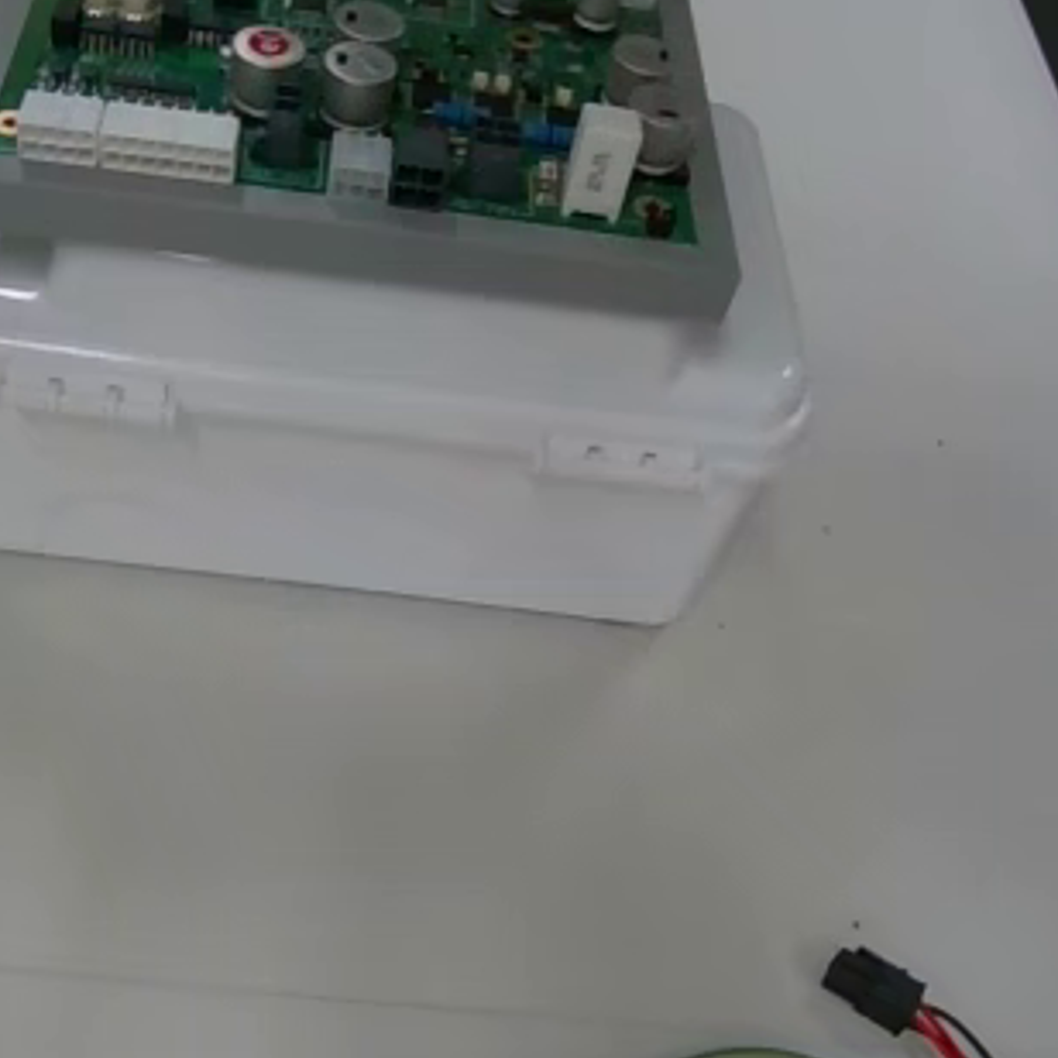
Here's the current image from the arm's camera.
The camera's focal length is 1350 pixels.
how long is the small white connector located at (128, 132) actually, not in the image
0.031m

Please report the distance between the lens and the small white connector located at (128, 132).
0.315m

